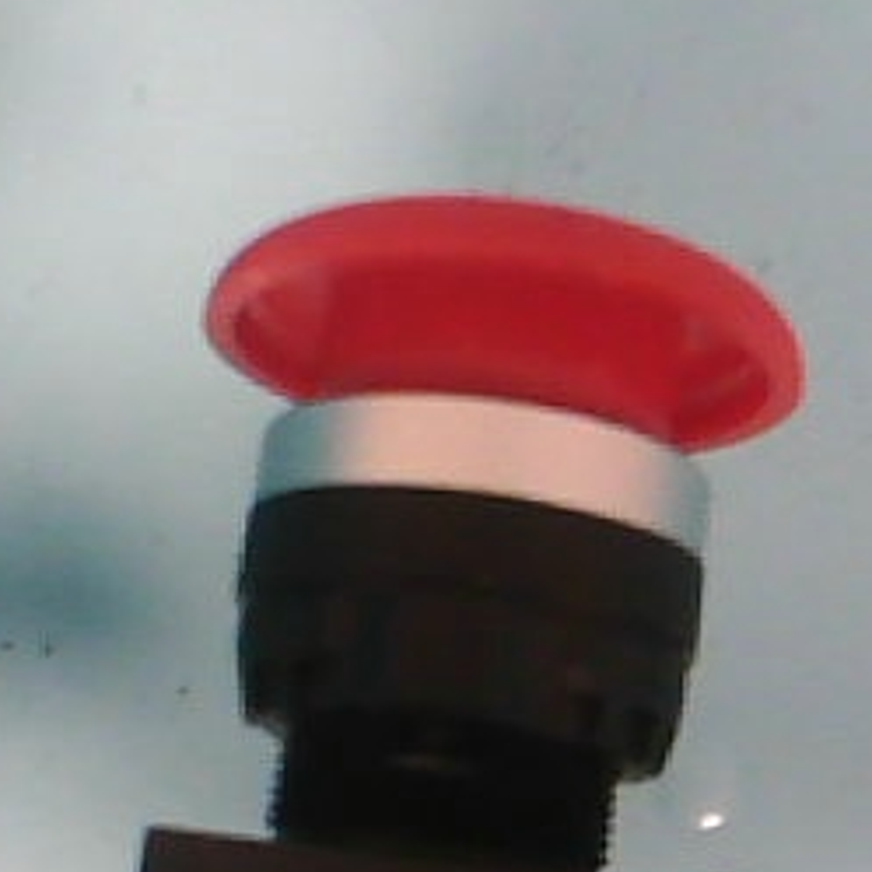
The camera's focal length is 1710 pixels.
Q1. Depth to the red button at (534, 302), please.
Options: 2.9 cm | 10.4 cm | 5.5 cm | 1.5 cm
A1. 10.4 cm

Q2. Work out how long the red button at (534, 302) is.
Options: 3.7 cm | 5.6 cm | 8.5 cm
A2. 3.7 cm

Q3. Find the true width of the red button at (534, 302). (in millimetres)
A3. 11 mm

